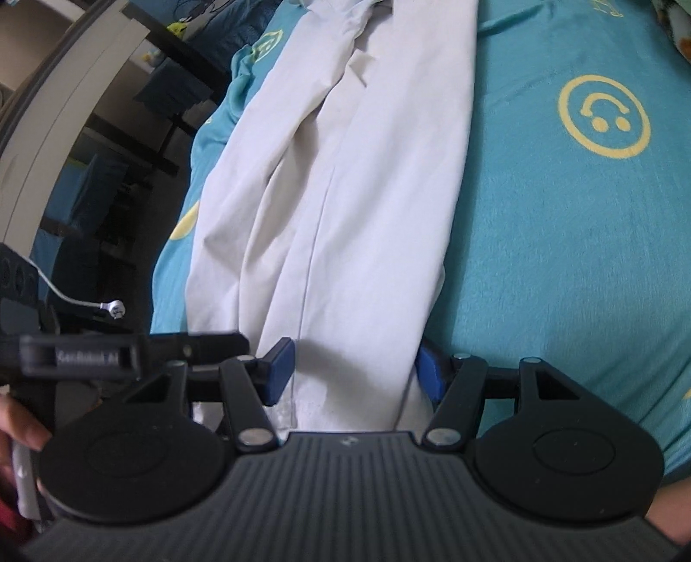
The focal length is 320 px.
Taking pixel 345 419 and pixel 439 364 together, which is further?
pixel 345 419

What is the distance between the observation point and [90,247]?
1.254 metres

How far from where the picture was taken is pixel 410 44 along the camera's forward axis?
20.3 cm

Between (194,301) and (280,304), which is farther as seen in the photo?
(194,301)

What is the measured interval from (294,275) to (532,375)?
140 mm

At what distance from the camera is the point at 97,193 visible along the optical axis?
1239mm

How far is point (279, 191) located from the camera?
0.727 feet

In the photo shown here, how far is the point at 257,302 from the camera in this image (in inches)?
7.91

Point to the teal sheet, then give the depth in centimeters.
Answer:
(562,260), 14.1 centimeters

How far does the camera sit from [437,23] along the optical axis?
20.4cm

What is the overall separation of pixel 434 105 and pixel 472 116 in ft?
0.105

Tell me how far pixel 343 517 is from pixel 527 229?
162 millimetres

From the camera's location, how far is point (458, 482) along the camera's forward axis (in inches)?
1.74

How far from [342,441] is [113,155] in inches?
73.51

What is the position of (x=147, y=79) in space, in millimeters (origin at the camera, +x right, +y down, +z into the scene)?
(-863, -803, 976)

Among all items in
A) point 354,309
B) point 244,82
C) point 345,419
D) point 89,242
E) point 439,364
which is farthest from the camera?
point 89,242

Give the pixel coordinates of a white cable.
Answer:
[86, 302]

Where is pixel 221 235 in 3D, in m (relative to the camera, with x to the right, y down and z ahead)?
(-0.093, -0.024, 0.216)

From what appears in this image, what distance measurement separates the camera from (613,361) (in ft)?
0.369
